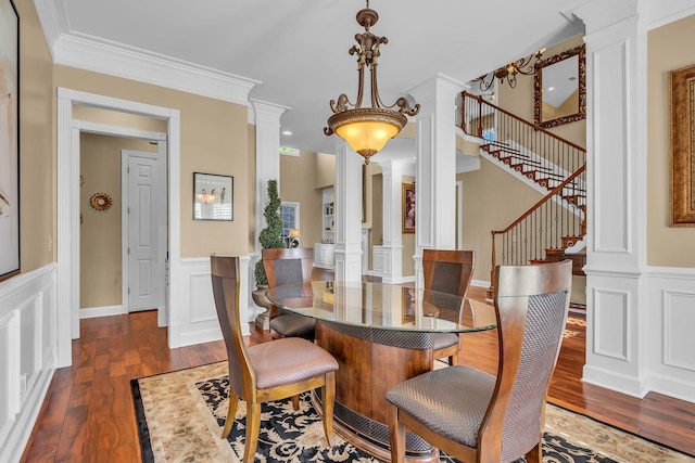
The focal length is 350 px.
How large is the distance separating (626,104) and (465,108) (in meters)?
5.77

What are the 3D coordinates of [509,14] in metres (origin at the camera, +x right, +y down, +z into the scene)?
(1.27, -1.70, 2.75)

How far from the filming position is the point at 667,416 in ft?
7.04

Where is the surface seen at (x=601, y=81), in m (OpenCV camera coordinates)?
(1.90, -1.12, 2.63)

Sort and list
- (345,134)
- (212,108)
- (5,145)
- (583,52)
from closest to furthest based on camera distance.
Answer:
(5,145) < (345,134) < (212,108) < (583,52)

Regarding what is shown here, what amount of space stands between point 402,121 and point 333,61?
5.12 ft

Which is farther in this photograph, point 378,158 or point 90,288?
point 378,158

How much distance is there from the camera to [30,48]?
2.28 meters

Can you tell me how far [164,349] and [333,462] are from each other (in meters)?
2.46

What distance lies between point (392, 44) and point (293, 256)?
2103 mm

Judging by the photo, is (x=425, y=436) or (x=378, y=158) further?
(x=378, y=158)

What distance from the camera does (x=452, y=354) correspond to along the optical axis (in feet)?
7.30

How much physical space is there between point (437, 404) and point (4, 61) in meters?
2.46

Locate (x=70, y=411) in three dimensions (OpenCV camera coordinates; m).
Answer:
(-1.78, 1.16, 2.26)

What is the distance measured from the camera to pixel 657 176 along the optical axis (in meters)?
2.48

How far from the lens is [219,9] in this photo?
2.67 metres

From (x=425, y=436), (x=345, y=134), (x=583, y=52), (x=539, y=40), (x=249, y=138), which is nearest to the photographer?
(x=425, y=436)

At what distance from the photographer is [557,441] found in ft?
6.16

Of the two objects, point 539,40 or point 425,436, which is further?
point 539,40

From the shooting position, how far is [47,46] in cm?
277

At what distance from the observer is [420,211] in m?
3.90

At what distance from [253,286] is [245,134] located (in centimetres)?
191

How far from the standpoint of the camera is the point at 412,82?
12.9ft
